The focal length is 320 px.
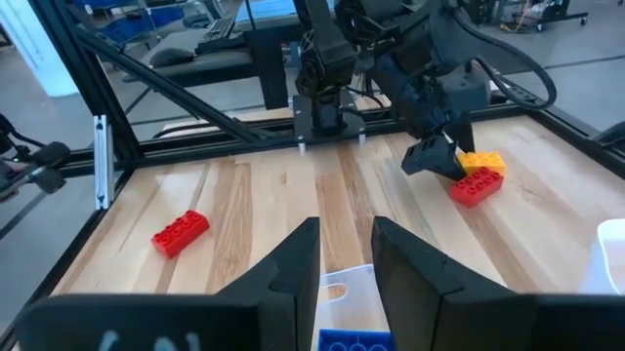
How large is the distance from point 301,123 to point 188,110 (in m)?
0.194

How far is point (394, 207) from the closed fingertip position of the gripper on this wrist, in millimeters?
318

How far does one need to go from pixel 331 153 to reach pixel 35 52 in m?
4.083

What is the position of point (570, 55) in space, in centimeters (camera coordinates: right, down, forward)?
(245.3, -117.9, 302.0)

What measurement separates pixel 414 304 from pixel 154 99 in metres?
3.732

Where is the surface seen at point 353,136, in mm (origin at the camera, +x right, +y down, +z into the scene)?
(63, -69, 551)

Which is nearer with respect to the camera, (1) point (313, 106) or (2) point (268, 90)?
(1) point (313, 106)

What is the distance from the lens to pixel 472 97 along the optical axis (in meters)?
0.369

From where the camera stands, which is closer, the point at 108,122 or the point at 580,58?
the point at 108,122

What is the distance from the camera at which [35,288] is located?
0.365m

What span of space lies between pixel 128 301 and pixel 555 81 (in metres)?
3.442

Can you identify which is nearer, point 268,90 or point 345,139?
point 345,139

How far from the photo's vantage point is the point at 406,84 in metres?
0.381

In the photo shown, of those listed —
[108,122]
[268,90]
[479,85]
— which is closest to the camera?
[479,85]

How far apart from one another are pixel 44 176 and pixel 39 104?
3.798 m

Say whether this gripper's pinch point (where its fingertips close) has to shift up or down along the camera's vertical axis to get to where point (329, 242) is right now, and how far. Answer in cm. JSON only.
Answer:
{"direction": "down", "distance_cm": 6.0}

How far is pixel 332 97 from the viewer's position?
530 millimetres

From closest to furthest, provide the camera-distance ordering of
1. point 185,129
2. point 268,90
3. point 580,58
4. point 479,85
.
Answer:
point 479,85 → point 185,129 → point 268,90 → point 580,58

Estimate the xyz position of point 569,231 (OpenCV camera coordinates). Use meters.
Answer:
(0.283, 0.061, 0.350)

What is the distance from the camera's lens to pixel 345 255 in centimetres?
35.8

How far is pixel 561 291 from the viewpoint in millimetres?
296

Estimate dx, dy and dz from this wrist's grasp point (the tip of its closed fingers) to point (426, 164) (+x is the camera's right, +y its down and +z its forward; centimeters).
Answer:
(12.3, -3.4, 27.7)

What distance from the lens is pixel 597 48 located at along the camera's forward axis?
3.081 metres

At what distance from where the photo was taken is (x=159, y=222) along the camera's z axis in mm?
438

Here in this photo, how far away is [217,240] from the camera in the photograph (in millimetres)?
400

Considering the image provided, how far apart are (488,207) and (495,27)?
4.711 metres

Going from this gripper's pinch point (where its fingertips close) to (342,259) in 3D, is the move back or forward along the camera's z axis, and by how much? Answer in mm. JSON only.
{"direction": "forward", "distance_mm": 246}
